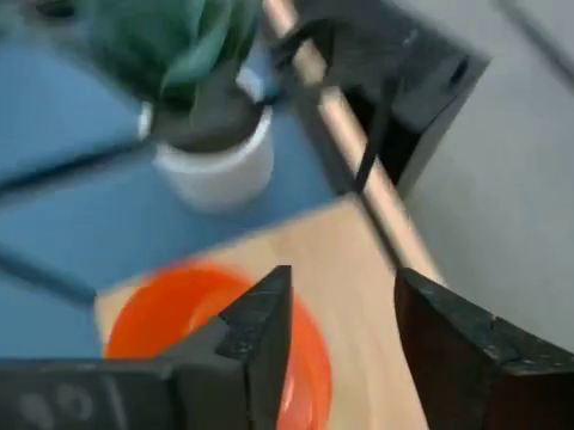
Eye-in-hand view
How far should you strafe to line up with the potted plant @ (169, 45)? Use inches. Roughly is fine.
Left by 3 inches

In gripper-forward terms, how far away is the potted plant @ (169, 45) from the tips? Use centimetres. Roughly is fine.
12 centimetres

